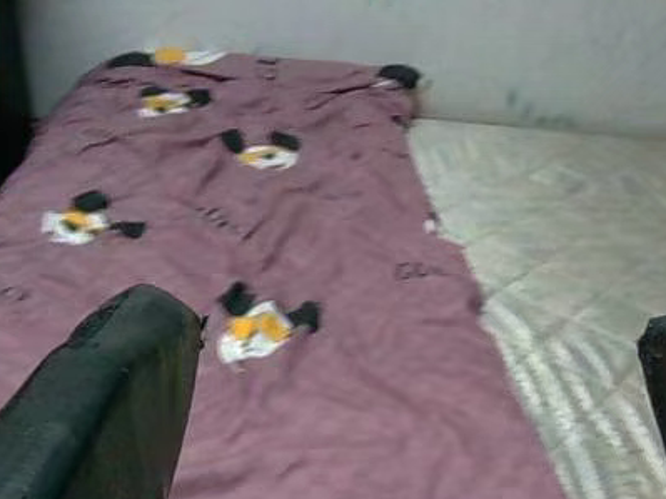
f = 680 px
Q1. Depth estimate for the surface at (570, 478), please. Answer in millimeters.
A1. 578

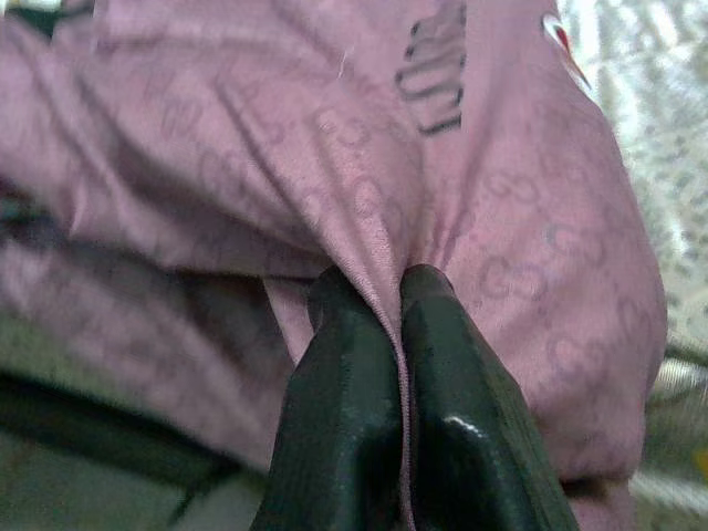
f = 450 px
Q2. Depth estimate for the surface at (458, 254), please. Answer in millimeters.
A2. 115

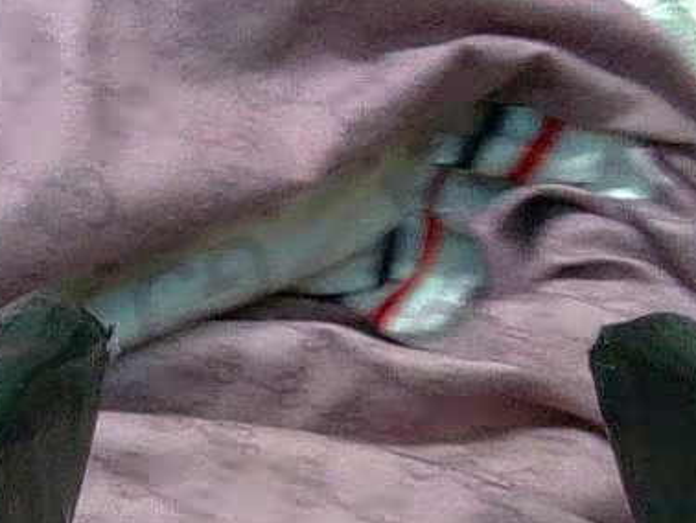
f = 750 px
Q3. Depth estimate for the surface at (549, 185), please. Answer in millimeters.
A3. 215

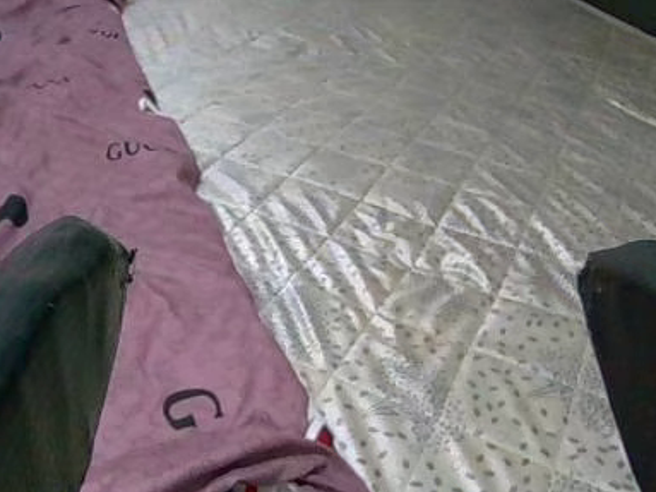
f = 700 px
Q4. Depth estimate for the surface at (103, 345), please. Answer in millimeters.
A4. 90

